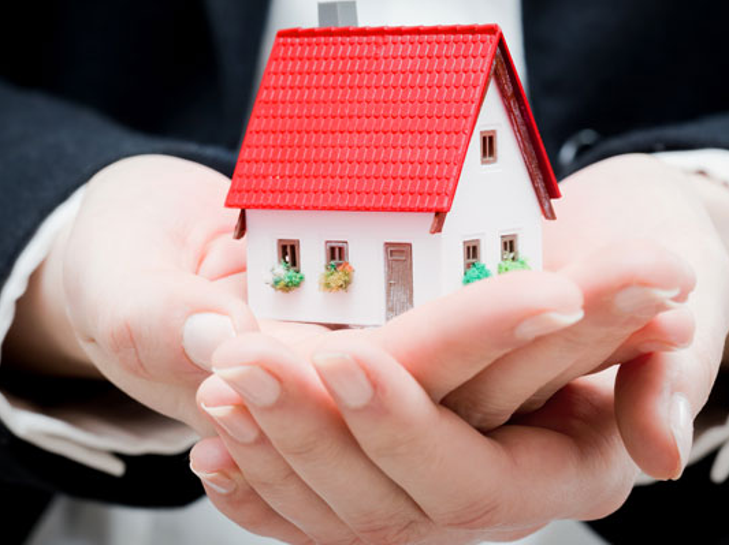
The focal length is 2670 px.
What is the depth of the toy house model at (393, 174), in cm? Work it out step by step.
Edges: (227, 193), (558, 191)
Physical size ~ 6.6 cm
Size in pixels = sqrt((558 - 227)**2 + (193 - 191)**2) = 331 px
Distance = focal length * physical size / size in pixels = 2670 * 6.6 / 331 = 53.2 cm
